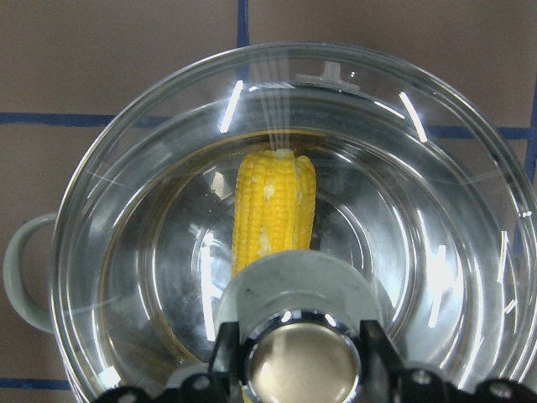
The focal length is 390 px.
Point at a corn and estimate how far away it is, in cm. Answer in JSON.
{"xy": [274, 192], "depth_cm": 23.1}
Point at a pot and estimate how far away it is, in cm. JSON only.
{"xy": [425, 197], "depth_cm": 21.1}
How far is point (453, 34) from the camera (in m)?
0.308
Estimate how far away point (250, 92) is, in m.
0.192
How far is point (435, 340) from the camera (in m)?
0.244
